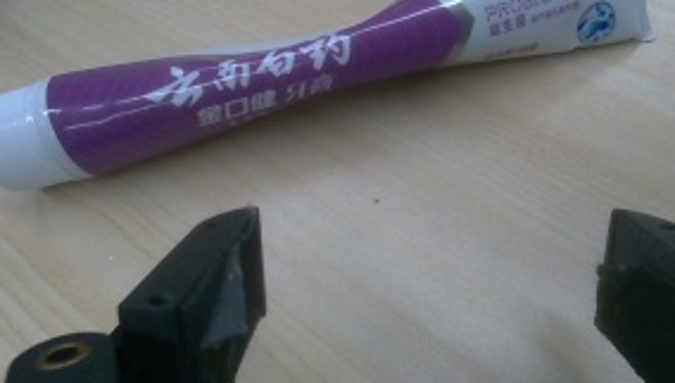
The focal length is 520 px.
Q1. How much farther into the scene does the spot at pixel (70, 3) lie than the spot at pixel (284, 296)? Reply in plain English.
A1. The camera's distance to the spot at pixel (70, 3) is greater than its distance to the spot at pixel (284, 296) by 3.0 in.

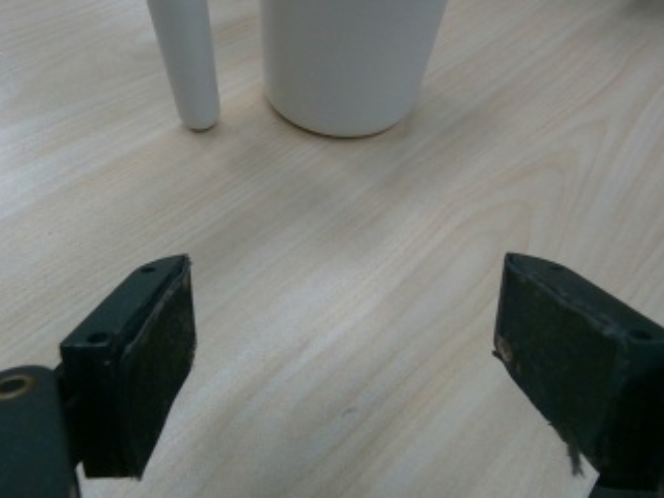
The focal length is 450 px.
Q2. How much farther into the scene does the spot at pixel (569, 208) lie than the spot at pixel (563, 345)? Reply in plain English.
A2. The camera's distance to the spot at pixel (569, 208) is greater than its distance to the spot at pixel (563, 345) by 4.1 in.

